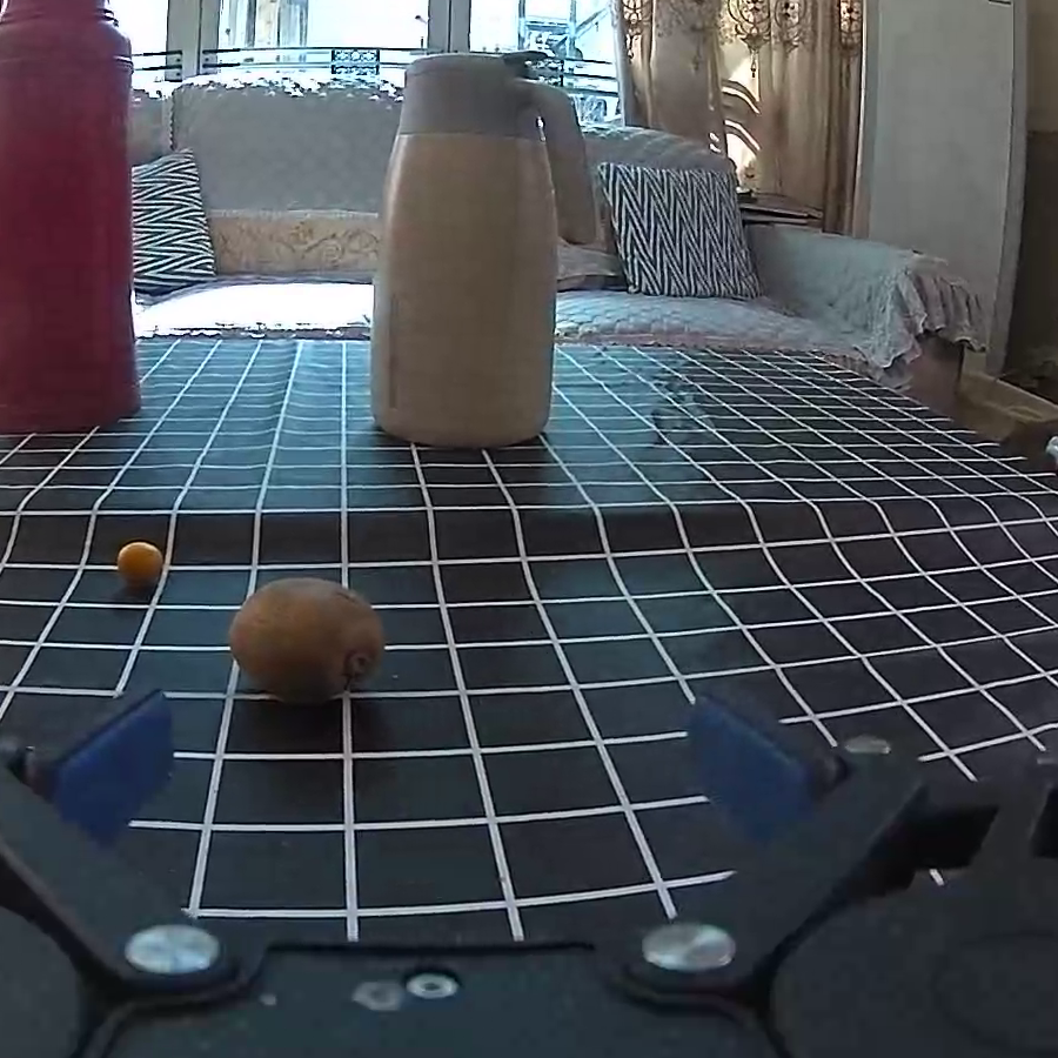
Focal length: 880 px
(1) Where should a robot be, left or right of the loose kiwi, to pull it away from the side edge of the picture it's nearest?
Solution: right
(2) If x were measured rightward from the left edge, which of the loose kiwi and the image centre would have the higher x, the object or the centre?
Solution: the centre
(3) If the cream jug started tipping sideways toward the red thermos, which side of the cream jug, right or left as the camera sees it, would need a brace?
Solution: left
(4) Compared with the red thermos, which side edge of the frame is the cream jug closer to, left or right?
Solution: right
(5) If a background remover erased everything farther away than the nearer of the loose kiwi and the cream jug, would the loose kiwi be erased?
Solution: no
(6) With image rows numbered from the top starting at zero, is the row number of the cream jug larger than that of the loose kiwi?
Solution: no
